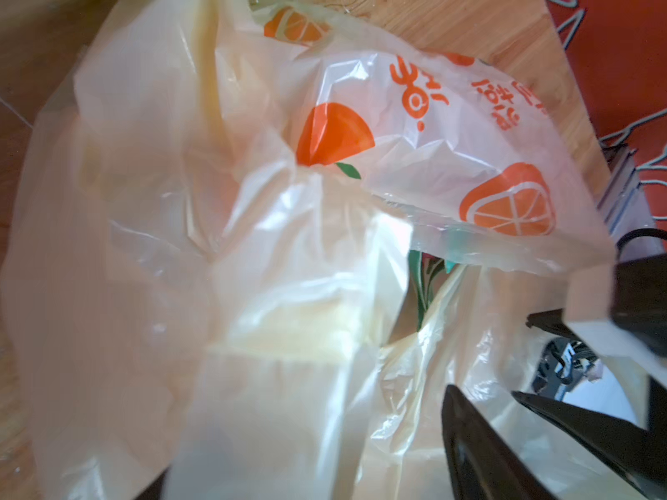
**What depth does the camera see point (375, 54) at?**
It's about 11.6 cm away.

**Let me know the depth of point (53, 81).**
About 16.9 cm from the camera.

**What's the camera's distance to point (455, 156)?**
About 12.8 cm from the camera.

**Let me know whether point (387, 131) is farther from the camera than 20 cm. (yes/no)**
No.

